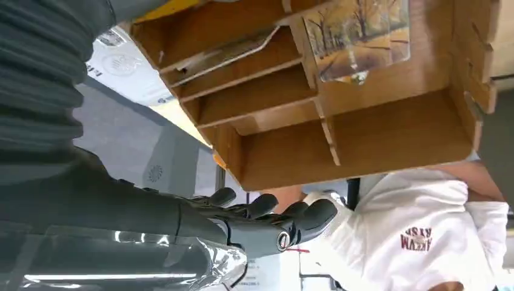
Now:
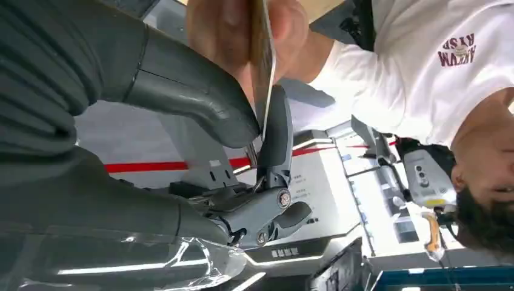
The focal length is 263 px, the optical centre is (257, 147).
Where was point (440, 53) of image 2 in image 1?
[402, 236]
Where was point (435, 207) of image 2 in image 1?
out of view
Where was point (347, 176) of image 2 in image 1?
[301, 275]
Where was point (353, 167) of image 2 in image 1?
[309, 270]
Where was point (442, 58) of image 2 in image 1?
[403, 241]
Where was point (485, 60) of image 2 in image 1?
[438, 252]
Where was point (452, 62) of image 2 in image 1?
[411, 246]
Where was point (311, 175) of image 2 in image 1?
[266, 264]
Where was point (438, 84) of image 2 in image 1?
[396, 262]
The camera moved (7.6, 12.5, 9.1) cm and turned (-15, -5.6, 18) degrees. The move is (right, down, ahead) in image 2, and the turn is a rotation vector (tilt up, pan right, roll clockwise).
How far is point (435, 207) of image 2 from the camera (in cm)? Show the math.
Match in image 1: out of view, so can't triangulate
Depth: about 161.1 cm
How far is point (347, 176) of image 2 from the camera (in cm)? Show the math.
Match in image 1: (301, 275)
Lens distortion: small
With the camera's turn undone = (301, 275) rotated by (15, 5.6, -18) degrees = (349, 179)
Shift in y = 179 - 176 = 3 px, too small to triangulate
Depth: about 650.2 cm
